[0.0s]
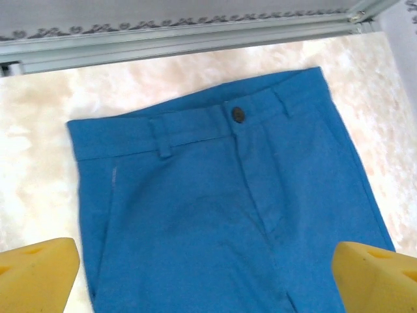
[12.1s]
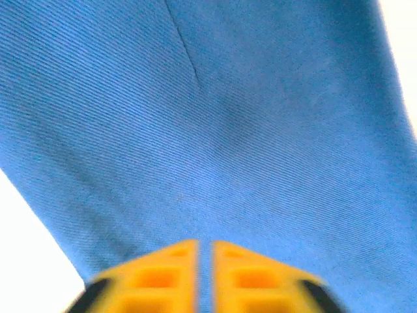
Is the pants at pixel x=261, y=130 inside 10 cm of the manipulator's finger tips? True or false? true
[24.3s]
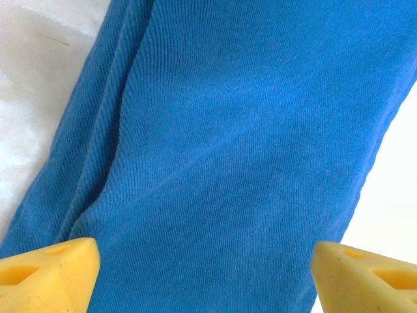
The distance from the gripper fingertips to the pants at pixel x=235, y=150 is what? around 8.1 cm
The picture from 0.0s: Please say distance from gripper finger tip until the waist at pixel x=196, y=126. around 21.7 cm
